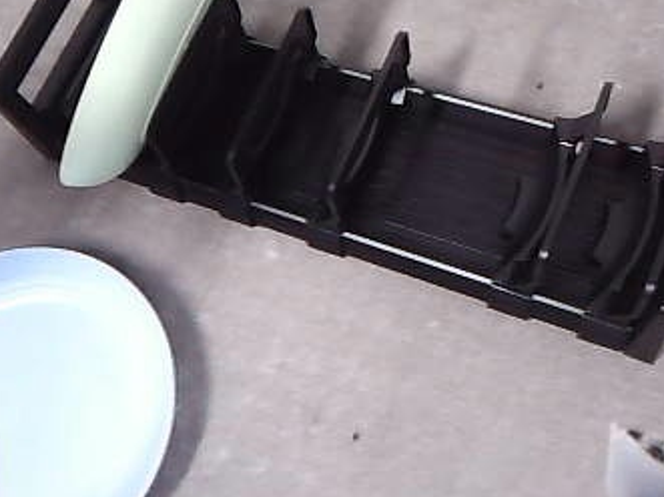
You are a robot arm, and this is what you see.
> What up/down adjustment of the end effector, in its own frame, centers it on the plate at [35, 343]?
The gripper should go 0.164 m down.
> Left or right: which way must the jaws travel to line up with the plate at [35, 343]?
Hmm, left.
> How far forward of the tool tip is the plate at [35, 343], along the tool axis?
About 0.381 m.
